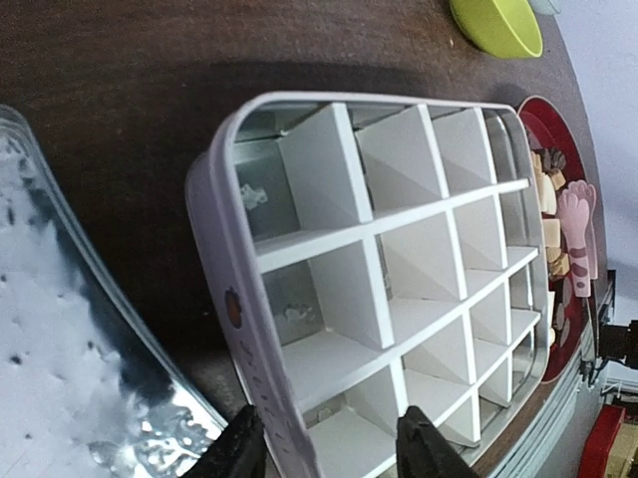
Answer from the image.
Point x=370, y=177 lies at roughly 156 mm from the camera.
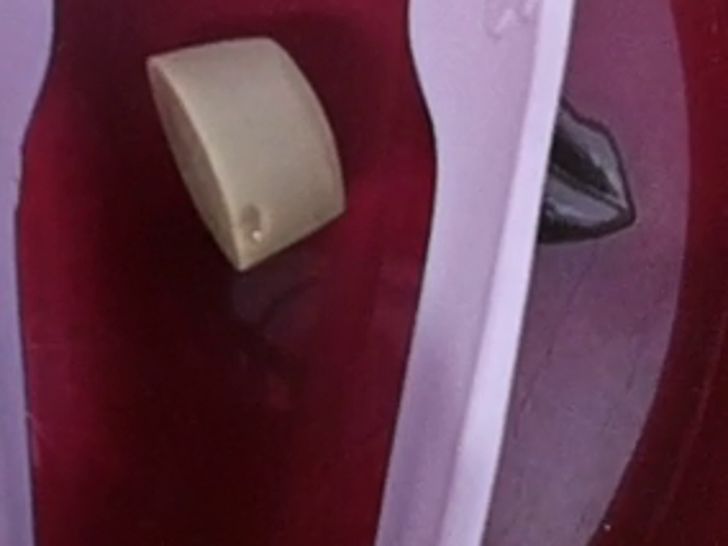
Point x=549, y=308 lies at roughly 122 mm from the camera.
